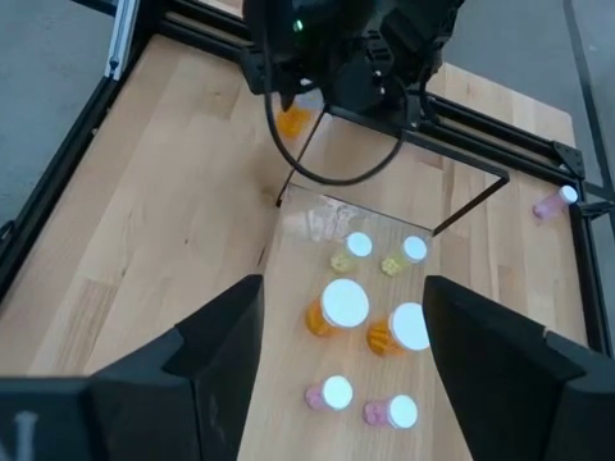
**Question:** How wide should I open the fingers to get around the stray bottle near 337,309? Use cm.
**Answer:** 4.0

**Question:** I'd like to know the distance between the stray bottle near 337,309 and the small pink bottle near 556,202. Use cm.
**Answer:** 45.7

